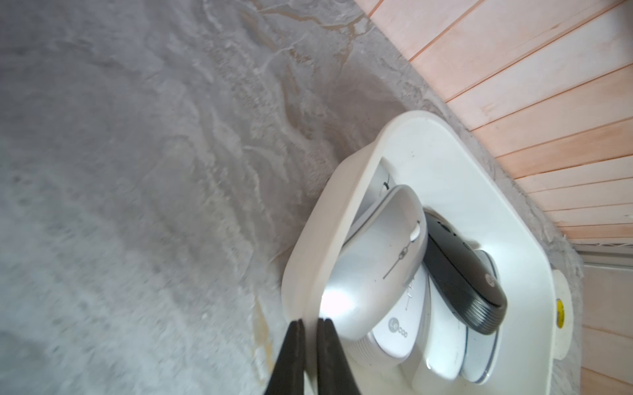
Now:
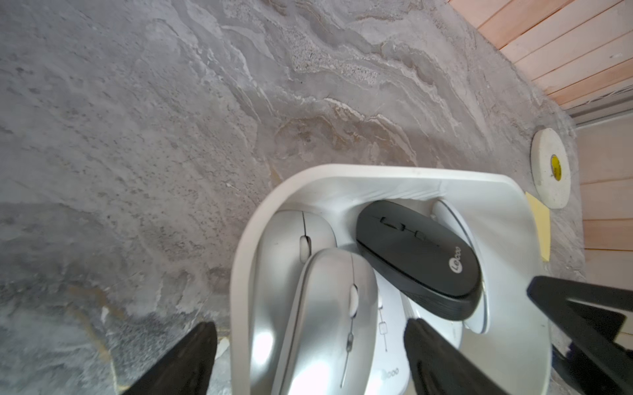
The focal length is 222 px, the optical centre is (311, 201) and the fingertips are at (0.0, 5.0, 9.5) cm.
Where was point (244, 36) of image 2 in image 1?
[264, 157]
